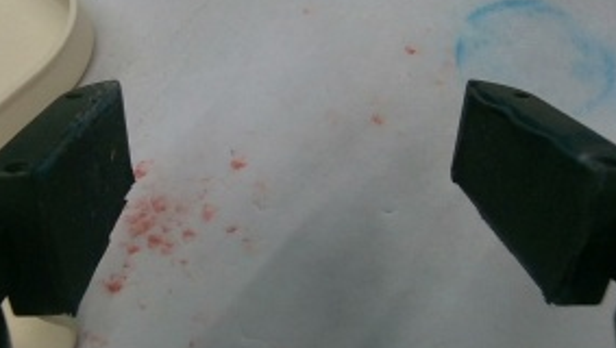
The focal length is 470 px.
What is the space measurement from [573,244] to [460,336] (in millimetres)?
52

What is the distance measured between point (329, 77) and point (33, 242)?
0.11 metres

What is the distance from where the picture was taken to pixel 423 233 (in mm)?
133

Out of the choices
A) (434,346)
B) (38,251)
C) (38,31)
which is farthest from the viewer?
(38,31)

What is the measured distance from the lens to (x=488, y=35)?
158 millimetres

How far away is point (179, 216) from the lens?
0.14m

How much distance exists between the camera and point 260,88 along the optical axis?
6.28 inches

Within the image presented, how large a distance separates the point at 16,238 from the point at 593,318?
126 mm

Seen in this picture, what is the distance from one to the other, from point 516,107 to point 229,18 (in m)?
0.12

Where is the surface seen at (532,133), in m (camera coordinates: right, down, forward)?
(0.038, -0.007, 0.083)

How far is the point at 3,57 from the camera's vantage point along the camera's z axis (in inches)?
7.05

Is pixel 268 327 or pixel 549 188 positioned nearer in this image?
pixel 549 188

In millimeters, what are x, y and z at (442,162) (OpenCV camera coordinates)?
(39, -4, 141)

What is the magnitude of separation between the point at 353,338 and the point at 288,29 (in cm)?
10.6

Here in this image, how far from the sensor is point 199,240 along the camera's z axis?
139 millimetres

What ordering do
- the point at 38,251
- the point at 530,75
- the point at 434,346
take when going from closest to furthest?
the point at 38,251 < the point at 434,346 < the point at 530,75

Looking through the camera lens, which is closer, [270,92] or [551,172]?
[551,172]

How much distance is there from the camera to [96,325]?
131 millimetres

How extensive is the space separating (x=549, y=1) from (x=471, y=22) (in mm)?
27

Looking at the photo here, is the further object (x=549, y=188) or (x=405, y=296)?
(x=405, y=296)

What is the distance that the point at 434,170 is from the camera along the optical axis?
0.461 ft

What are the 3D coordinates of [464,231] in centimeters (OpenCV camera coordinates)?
(4.2, 1.5, 13.2)

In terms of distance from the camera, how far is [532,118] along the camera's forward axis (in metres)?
0.09
